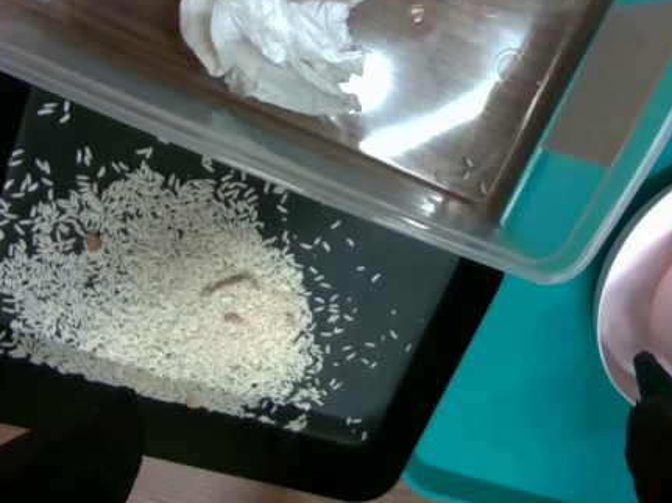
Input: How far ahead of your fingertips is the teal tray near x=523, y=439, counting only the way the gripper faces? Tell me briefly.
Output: Approximately 192mm.
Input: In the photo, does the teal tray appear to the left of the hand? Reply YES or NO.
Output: NO
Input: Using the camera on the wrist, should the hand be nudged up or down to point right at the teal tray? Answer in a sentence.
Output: It has to go down to point at the teal tray.
